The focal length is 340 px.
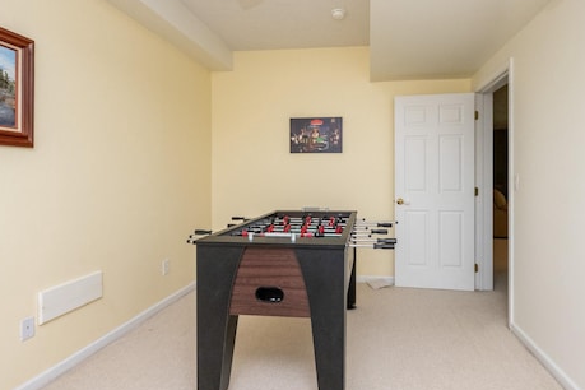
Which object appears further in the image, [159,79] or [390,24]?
[159,79]

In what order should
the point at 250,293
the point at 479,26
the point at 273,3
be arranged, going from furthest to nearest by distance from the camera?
the point at 273,3 → the point at 479,26 → the point at 250,293

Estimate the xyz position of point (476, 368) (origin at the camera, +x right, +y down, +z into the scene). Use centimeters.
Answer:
(111, 104, 200)

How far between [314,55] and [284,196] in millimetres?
1610

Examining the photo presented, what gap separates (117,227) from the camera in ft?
8.72

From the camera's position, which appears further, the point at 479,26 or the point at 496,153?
the point at 496,153

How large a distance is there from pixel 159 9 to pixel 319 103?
5.76 feet

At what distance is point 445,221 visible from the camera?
3.34 m

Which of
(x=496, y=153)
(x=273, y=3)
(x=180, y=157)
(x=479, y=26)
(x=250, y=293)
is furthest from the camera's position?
(x=496, y=153)

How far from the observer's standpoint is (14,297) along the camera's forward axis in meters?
1.95

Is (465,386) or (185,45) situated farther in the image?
(185,45)

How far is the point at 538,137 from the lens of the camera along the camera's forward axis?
1.97 meters

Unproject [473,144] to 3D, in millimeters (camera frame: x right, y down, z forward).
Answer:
(1833, -510, 3194)

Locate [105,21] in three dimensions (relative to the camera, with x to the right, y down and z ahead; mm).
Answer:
(-1259, -1197, 2395)

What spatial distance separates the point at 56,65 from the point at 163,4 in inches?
36.3

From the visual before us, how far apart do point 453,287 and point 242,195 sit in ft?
8.06

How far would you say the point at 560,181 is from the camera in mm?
1752

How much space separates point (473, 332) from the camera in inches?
97.0

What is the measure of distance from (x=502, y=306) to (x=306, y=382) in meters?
2.02

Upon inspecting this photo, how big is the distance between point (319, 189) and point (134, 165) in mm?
1814

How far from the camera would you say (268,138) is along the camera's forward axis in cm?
385

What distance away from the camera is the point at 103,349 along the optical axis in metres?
2.49

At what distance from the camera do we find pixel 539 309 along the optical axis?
2024mm
